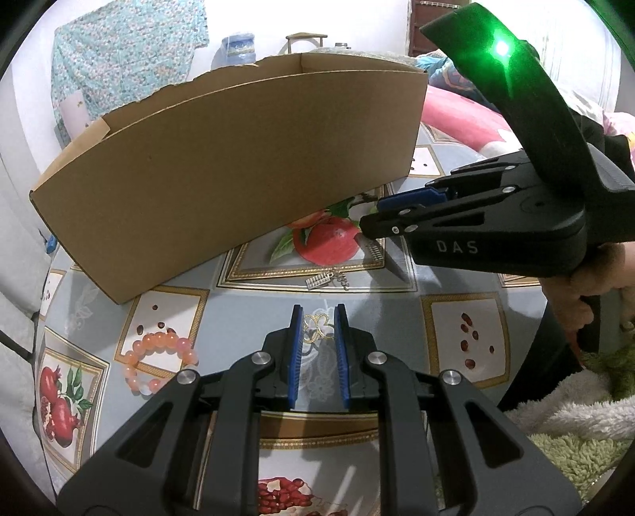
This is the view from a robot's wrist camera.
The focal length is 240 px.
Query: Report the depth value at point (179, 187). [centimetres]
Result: About 11.7 centimetres.
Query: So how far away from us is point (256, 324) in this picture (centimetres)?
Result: About 13.9 centimetres.
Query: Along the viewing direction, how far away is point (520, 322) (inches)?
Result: About 5.1 inches.
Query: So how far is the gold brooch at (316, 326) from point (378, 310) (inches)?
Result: About 1.5 inches.
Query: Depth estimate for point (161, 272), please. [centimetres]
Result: About 14.8 centimetres.
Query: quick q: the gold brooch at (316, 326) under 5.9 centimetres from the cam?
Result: No.
